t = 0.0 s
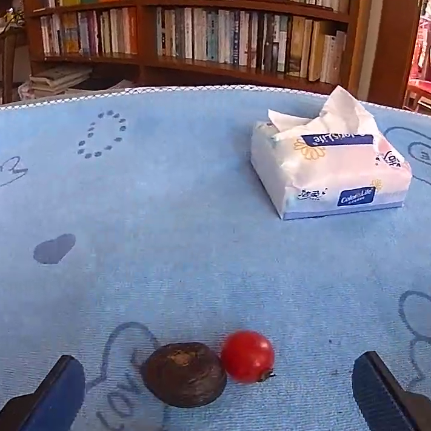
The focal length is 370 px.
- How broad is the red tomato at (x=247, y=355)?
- 1.1 in
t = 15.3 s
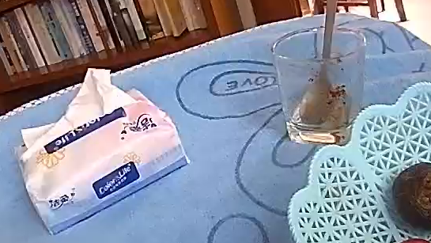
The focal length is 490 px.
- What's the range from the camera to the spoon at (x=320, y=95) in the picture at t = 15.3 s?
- 13.6 in
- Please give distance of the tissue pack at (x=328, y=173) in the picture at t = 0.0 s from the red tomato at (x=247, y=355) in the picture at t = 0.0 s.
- 6.3 in
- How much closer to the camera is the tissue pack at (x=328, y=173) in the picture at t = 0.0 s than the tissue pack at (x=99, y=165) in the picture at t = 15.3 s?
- 3.5 in
